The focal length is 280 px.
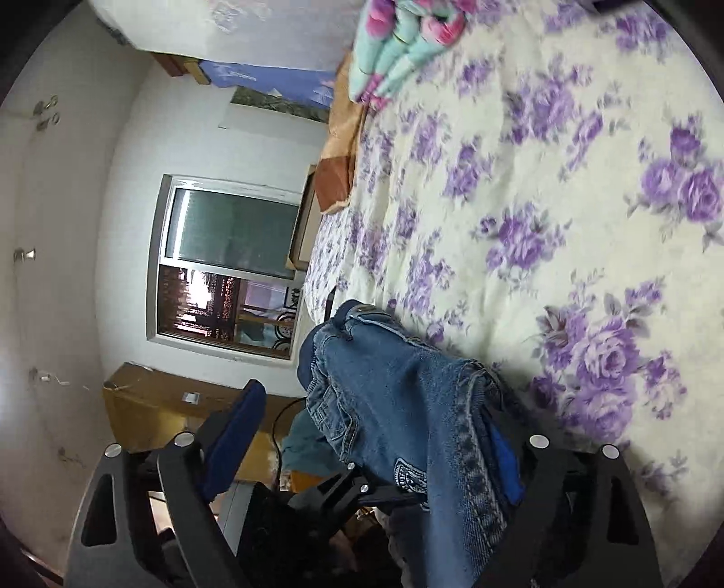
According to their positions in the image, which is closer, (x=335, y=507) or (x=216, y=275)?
(x=335, y=507)

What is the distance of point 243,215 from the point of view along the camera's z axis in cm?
155.6

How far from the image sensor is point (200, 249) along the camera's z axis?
156.3cm

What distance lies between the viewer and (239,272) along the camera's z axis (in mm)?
1678

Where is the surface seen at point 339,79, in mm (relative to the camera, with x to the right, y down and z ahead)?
(-70, -682, 622)

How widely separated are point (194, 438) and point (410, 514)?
180 millimetres

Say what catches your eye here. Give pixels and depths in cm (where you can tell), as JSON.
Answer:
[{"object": "window", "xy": [226, 262]}, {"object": "jeans", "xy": [407, 397], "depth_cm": 15.5}, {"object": "cardboard box", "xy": [149, 407], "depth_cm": 124.4}]

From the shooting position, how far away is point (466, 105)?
0.175 meters

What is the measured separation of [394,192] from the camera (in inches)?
12.79

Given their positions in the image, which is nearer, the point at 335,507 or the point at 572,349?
the point at 572,349

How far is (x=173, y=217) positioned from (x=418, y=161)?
1795 mm

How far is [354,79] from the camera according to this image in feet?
1.406

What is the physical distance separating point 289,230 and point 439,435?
1711 millimetres

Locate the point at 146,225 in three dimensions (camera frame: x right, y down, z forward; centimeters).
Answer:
(-138.4, -52.3, 132.2)

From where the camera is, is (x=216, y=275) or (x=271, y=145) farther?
(x=216, y=275)

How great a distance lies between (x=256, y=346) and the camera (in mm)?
1949

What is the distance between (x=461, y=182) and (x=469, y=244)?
53mm

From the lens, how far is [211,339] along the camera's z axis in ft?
5.993
